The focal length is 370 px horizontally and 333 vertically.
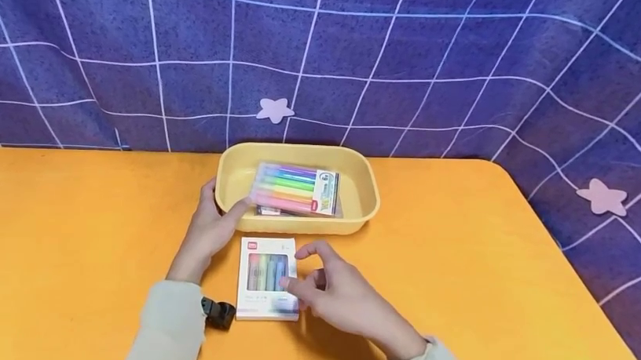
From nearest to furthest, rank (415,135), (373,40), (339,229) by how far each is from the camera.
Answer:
(373,40) < (339,229) < (415,135)

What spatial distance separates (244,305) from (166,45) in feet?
1.289

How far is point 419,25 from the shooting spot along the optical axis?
504 millimetres

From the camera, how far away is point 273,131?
0.653 m

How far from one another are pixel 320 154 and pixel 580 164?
398 millimetres

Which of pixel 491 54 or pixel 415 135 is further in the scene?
pixel 415 135

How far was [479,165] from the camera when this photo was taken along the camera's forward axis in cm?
74.2

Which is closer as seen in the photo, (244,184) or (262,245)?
(262,245)

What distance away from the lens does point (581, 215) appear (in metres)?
0.642

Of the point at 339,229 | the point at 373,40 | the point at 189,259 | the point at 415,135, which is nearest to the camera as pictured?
the point at 189,259

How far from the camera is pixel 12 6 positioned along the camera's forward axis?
0.405 metres

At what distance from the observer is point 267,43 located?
1.607 feet

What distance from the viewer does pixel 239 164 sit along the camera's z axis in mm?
611

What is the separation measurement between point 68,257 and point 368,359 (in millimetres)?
412

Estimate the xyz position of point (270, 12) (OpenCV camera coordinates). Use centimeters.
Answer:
(-6.1, -23.4, 44.5)

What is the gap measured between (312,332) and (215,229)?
186 mm

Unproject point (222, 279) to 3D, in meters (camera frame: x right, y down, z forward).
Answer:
(-0.131, 0.147, 0.504)

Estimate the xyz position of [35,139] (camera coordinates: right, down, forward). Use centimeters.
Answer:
(-49.9, -7.6, 59.8)

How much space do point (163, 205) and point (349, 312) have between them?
33.2cm

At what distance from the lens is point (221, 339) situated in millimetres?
457

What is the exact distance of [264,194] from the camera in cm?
57.9

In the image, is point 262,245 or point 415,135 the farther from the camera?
point 415,135

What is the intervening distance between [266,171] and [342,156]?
13.1 centimetres
